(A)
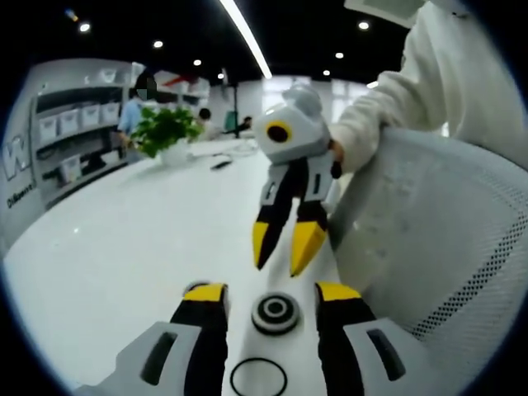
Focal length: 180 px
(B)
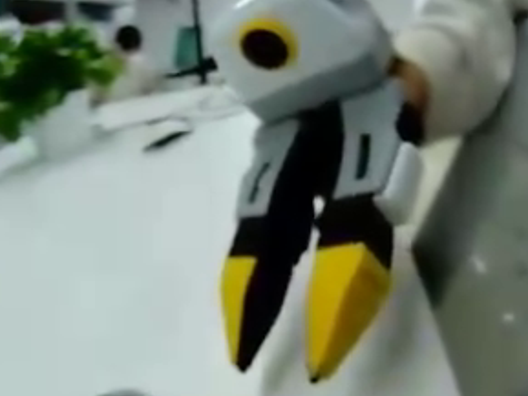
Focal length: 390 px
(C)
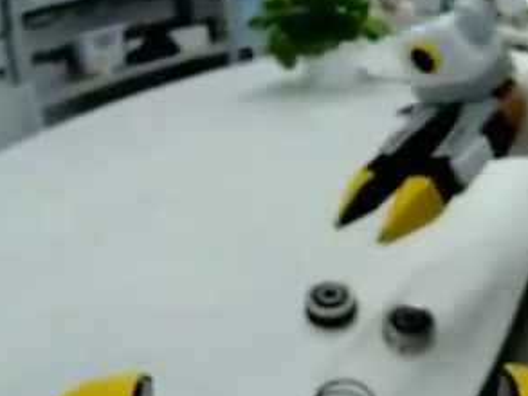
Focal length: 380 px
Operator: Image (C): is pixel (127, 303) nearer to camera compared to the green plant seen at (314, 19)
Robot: yep
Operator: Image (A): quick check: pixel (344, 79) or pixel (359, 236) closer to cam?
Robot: That's pixel (359, 236).
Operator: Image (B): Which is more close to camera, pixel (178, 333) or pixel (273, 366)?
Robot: Closer: pixel (273, 366)
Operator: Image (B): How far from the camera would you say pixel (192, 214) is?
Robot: 35.7cm.
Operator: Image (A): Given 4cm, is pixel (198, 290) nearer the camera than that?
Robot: nope
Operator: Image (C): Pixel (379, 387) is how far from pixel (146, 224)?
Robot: Straight line: 34.6cm.
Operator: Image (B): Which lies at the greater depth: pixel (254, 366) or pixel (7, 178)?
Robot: Pixel (7, 178).
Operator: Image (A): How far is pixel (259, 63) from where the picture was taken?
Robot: Its depth is about 316.4cm.
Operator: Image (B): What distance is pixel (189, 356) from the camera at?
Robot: Roughly 18.4cm from the viewpoint.
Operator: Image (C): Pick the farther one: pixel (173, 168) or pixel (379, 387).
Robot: The more distant is pixel (173, 168).
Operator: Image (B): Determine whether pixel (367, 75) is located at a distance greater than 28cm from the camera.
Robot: nope
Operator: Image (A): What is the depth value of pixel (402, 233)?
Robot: 14.9cm.
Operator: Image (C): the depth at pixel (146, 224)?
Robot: 47.8cm from the camera.
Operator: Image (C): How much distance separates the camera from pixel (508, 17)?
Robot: Around 331.0cm.
